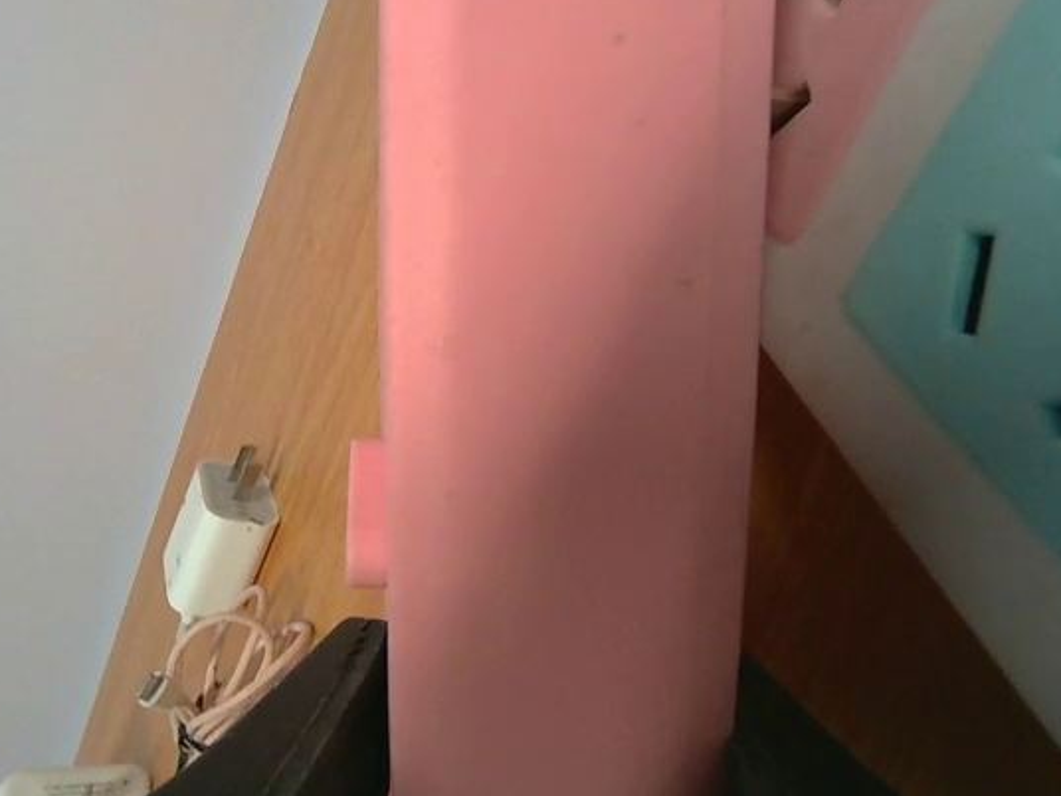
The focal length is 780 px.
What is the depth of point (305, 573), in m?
0.254
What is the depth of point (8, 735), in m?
0.492
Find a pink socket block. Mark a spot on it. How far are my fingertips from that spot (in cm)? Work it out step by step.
Where the fingertips would meet: at (537, 668), depth ≈ 9.5 cm
Pink socket block: at (575, 72), depth ≈ 5.9 cm
Ahead = object depth − fingertip depth = 5.9 − 9.5 = -3.6 cm
Right of the fingertips ≈ 0.3 cm
Down from the fingertips ≈ -5.8 cm
Total distance = √(ahead² + right² + down²) = √((-3.6)² + 0.3² + (-5.8)²) = 6.8 cm
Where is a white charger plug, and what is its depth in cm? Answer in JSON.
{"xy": [228, 517], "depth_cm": 27.4}
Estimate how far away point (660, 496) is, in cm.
6.2
